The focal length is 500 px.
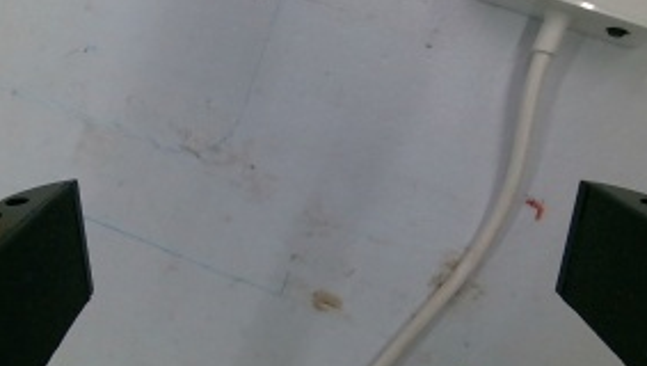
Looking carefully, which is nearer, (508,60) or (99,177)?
(508,60)

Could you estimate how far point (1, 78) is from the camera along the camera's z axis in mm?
264

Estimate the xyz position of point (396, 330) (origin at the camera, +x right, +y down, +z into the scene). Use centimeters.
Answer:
(3.7, 7.7, 26.0)

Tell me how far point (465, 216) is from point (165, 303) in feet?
0.545

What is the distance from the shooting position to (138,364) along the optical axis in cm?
27.4

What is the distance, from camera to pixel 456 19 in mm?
243

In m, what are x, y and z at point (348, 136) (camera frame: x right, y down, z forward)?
(0.012, -0.023, 0.252)

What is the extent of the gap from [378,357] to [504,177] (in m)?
0.111

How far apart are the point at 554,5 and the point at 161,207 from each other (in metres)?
0.209

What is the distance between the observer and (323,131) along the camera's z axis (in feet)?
0.829

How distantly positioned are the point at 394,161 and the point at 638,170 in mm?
112

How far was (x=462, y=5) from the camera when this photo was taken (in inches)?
9.52

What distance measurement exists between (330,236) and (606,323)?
17.0cm

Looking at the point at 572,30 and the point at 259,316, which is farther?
the point at 259,316

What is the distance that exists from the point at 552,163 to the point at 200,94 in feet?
0.581

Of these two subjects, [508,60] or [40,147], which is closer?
[508,60]

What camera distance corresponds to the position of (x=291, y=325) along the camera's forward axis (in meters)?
0.264

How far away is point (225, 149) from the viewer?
0.844 ft

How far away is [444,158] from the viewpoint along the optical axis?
0.250 metres

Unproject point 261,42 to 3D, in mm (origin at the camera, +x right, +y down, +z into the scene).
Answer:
(-32, -71, 250)

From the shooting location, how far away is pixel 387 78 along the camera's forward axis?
0.813ft
